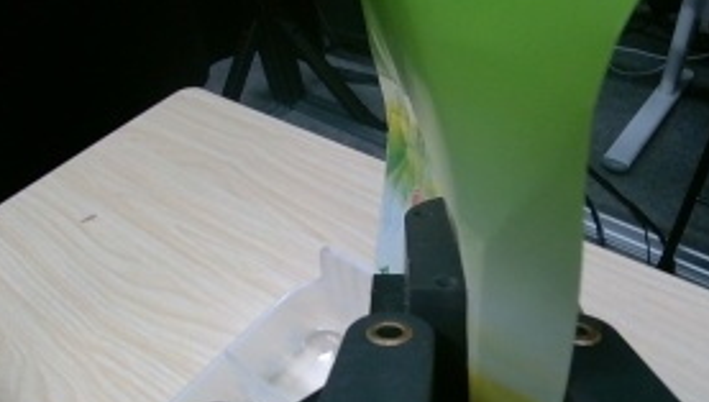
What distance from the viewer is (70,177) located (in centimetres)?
63.8

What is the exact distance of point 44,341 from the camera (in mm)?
479

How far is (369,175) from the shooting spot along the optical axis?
0.56m

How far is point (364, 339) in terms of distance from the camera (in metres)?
0.07

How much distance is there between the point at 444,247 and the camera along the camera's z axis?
0.09 m

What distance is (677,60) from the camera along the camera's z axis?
4.693 feet

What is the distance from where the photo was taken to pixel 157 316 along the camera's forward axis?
47.8 cm

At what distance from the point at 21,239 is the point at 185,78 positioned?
3.514 ft

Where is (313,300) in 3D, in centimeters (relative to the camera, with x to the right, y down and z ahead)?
(-3.0, 7.5, 42.1)

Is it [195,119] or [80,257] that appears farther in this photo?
[195,119]

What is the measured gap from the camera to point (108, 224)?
1.878ft

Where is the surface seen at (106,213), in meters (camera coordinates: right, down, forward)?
(-0.249, 0.013, 0.584)

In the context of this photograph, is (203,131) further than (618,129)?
No

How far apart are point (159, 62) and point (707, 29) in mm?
1580

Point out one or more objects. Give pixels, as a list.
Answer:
- bag (500, 134)

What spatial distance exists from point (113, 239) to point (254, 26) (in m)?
1.18

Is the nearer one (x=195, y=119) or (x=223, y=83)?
(x=195, y=119)

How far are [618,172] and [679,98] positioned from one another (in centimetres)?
38.4
